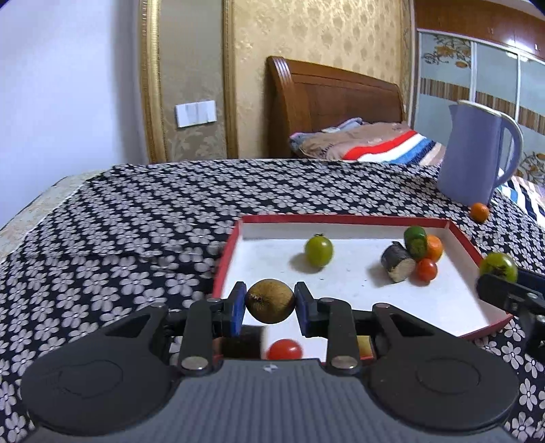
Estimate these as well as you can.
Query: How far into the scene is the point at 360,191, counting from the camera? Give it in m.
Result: 0.479 m or so.
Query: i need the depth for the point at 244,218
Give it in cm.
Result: Roughly 31.8 cm from the viewpoint.
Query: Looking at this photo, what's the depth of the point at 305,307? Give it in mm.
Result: About 108 mm.
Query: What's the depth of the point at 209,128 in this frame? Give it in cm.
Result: The depth is 98.9 cm.
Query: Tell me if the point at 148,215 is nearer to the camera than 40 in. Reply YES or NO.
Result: YES
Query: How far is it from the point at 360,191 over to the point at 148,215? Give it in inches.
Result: The distance is about 15.7 in.
